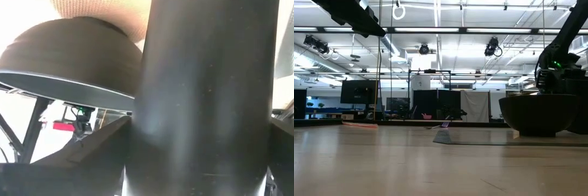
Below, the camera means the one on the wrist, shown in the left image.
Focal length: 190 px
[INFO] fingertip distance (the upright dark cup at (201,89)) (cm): 3.8
